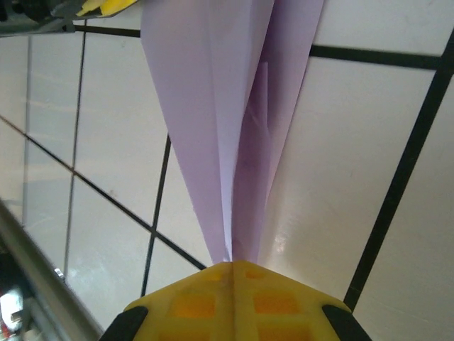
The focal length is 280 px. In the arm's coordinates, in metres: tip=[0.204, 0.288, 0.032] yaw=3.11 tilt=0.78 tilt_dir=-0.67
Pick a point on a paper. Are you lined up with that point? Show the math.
Paper: at (206, 46)
Spot straight below the gripper: (267, 258)
Error right in the image ≈ -0.026 m
Error up in the image ≈ 0.088 m
Image right, in the arm's axes = (cos(yaw), sin(yaw)) = (cos(3.11), sin(3.11)) = (-1.000, 0.032)
Image up, in the arm's axes = (-sin(yaw), cos(yaw)) = (-0.032, -1.000)
Move = error right × image right + error up × image up = -0.026 × (-1.000, 0.032) + 0.088 × (-0.032, -1.000) = (0.023, -0.089) m
Target = tip + move = (0.204, 0.288) + (0.023, -0.089) = (0.227, 0.199) m
Distance to move = √(0.023² + (-0.089)²) = 0.092 m
Lined up (within 0.02 m)? 0.092 ≥ 0.02, so no
